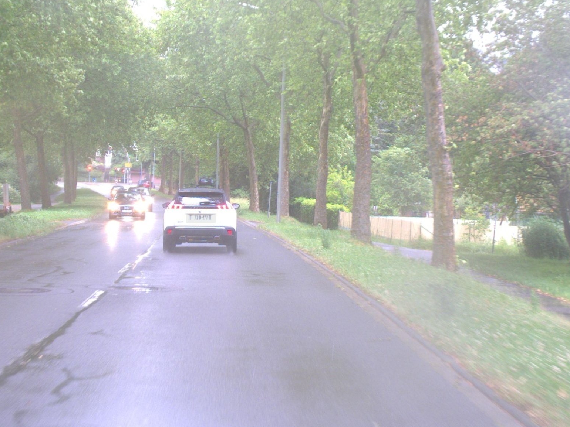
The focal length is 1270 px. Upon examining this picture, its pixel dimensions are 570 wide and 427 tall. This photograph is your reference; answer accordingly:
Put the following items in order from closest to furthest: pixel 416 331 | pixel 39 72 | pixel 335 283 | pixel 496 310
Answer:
1. pixel 416 331
2. pixel 496 310
3. pixel 335 283
4. pixel 39 72

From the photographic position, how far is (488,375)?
10.3m

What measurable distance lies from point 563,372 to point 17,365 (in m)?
4.51

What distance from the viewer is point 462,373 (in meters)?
11.1

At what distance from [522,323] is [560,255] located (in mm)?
41475

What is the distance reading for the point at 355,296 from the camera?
61.5ft

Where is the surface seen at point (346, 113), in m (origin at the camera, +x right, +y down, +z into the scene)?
(3.06, -4.93, 62.90)

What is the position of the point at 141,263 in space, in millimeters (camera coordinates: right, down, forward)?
(-2860, 998, 25226)

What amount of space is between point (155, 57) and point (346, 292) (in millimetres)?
49047

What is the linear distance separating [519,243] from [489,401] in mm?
53063

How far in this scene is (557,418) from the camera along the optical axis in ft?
26.8

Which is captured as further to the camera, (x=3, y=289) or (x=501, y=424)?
(x=3, y=289)

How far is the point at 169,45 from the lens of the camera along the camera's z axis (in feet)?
220

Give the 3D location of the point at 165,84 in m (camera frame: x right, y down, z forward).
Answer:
(-7.18, -7.73, 76.25)

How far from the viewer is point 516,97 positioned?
42.0 meters

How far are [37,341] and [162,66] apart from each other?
58960 millimetres

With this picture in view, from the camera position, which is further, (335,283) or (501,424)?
(335,283)

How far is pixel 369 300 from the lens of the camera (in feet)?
59.9

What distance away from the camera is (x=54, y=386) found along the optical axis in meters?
9.93

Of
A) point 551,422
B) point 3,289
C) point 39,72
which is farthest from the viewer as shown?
point 39,72

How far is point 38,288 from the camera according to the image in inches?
731

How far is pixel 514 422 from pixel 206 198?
2087cm

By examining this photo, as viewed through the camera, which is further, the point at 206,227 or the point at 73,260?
the point at 206,227
